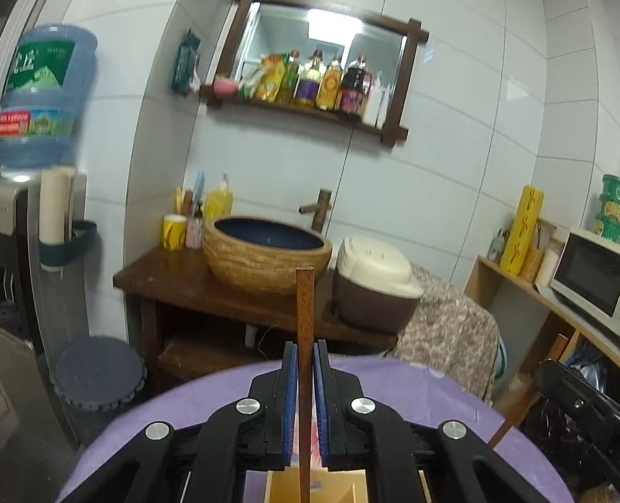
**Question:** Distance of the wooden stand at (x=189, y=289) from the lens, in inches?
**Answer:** It's about 28.0 inches away.

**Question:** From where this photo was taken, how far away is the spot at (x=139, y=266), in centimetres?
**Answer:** Approximately 74.8 centimetres.

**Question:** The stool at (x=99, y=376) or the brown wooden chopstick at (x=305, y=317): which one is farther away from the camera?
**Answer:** Probably the stool.

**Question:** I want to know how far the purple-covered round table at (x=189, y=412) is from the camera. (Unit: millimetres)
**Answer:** The camera is 343 millimetres from the purple-covered round table at (x=189, y=412).

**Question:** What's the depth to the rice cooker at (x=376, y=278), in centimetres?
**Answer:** Close to 65.8 centimetres.

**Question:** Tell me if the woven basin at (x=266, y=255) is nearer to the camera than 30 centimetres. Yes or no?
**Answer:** no

